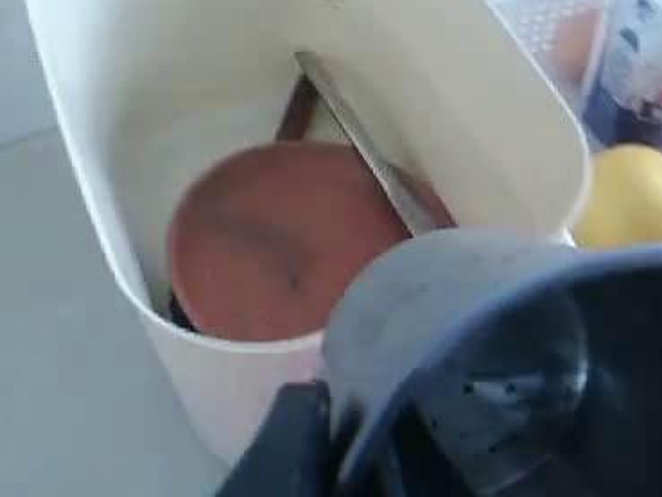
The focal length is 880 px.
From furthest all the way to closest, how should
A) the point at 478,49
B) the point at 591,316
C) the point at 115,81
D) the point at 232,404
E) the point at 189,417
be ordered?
the point at 115,81, the point at 189,417, the point at 478,49, the point at 232,404, the point at 591,316

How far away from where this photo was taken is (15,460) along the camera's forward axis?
1.330 ft

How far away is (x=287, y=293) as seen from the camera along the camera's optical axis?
1.409 ft

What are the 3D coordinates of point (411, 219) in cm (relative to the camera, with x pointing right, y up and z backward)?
(4.1, 1.5, -45.0)

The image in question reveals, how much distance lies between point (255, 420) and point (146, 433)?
0.10 metres

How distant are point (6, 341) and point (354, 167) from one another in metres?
0.20

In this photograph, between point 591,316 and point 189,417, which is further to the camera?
point 189,417

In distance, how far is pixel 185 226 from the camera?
0.44 m

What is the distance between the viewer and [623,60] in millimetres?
462

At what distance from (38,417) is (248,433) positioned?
0.13m

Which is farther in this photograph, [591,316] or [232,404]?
[232,404]

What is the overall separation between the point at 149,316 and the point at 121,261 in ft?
0.17

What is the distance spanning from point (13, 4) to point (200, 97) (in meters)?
0.11

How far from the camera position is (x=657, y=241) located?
1.372 ft

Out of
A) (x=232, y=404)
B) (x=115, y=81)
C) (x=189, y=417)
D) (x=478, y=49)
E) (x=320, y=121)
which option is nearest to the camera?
(x=232, y=404)

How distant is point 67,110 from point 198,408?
0.13m

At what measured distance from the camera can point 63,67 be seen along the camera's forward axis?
39.5 centimetres

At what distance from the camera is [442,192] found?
0.45 m

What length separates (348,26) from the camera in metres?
0.48

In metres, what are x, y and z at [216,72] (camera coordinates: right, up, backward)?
(-0.066, 0.101, -0.505)

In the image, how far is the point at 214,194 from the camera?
1.494ft

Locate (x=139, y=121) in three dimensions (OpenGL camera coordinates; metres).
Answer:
(-0.107, 0.071, -0.493)

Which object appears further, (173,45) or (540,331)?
(173,45)
